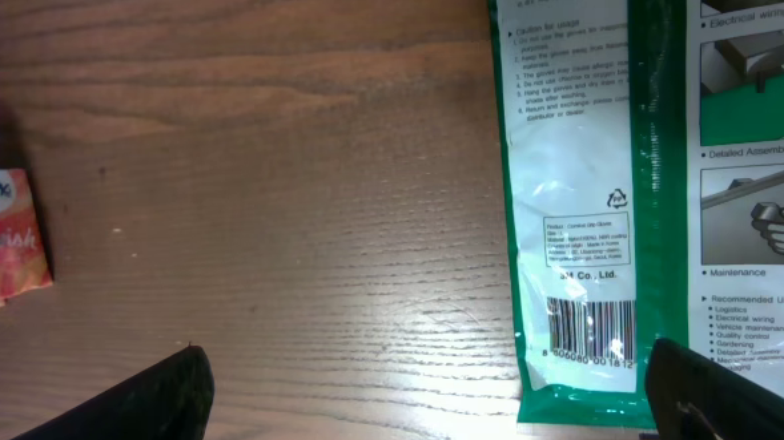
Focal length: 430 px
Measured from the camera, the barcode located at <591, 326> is 7 in away.
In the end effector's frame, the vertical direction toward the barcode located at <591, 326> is down.
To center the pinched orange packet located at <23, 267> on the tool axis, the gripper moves 9 in to the left and 2 in down.
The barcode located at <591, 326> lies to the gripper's right.
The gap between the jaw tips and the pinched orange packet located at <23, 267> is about 11 in.
